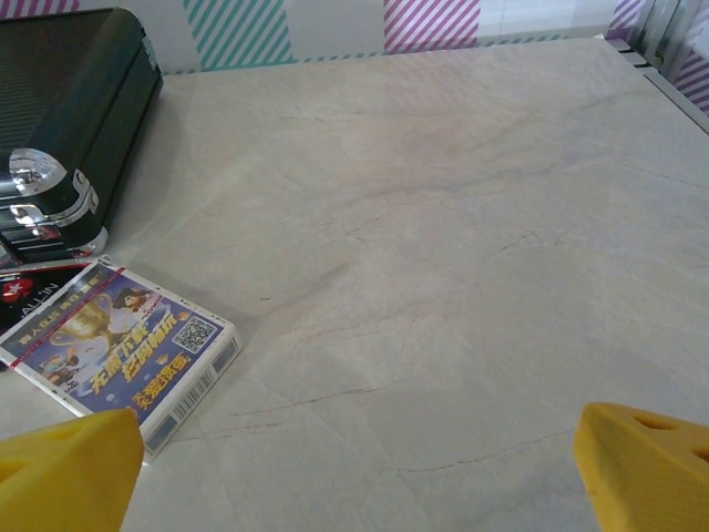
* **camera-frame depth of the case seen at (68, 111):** 22 centimetres
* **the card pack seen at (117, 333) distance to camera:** 18 centimetres
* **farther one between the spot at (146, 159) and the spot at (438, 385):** the spot at (146, 159)
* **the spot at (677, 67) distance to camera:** 39 centimetres
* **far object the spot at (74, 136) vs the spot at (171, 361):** the spot at (74, 136)
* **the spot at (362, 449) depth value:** 17 centimetres
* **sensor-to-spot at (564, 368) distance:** 18 centimetres
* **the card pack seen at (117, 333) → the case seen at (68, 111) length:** 12 centimetres
